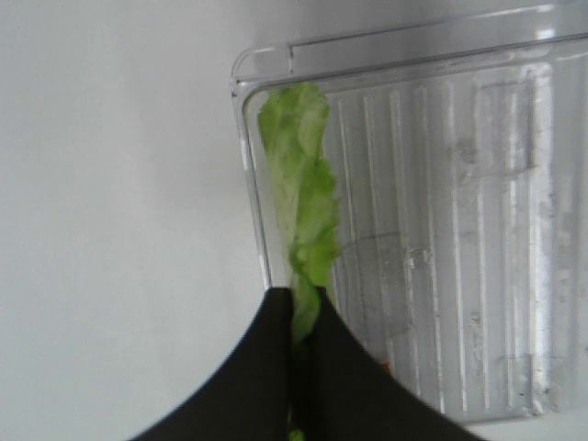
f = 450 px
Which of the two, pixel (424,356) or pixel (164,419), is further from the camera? Pixel (424,356)
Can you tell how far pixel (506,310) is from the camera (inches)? 8.6 inches
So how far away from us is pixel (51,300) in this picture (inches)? 8.6 inches
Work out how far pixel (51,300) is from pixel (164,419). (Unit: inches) 7.2 inches
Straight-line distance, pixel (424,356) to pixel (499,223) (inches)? 2.9 inches
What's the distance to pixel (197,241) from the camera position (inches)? 8.3 inches
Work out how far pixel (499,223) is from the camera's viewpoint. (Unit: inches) 8.2 inches
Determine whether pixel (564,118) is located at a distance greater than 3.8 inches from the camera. Yes
